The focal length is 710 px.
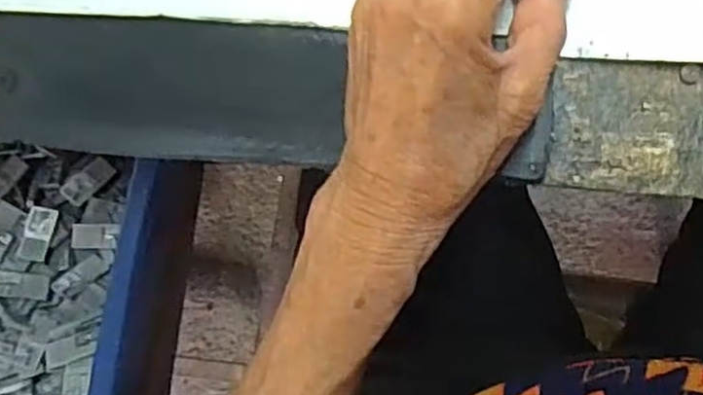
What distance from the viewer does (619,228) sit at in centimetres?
91.1

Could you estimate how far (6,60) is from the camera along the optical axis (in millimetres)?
282

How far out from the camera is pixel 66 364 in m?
0.42

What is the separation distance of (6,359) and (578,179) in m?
0.32

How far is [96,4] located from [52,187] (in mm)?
176

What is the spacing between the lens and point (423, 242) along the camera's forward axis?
0.23 m

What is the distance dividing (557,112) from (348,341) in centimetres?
11.8

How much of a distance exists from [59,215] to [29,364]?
0.266 ft

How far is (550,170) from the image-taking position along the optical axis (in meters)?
0.27

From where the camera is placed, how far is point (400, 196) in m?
0.23

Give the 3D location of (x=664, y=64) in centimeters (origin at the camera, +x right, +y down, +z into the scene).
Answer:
(12.5, -5.2, 26.3)

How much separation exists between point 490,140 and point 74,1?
0.17m

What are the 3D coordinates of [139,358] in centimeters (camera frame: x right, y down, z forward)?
(-11.7, 9.0, 43.8)

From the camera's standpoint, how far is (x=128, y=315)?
409 mm

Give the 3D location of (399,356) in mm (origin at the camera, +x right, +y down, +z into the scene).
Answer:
(26, 78, 359)

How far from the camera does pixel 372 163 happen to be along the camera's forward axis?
0.748ft

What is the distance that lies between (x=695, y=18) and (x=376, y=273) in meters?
0.16

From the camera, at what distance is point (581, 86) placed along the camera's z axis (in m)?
0.27
